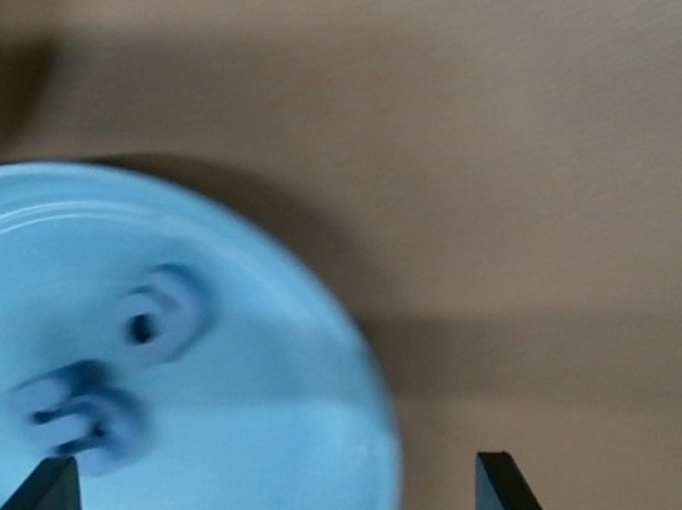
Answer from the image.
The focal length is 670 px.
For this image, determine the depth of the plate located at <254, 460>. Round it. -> That's 9 in.
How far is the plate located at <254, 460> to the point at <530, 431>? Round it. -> 4 in
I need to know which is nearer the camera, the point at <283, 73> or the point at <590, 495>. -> Pretty sure it's the point at <283, 73>.
